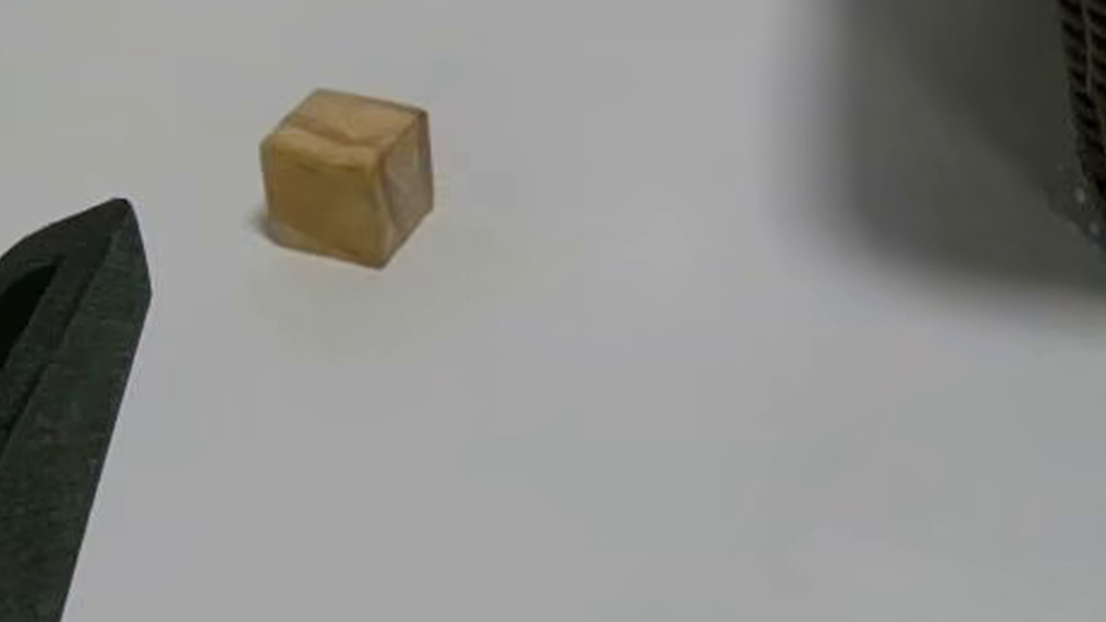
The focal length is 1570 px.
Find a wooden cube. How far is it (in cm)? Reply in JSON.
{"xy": [345, 147], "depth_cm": 30.9}
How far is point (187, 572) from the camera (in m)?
0.256
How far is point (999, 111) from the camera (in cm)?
36.9
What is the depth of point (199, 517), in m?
0.266
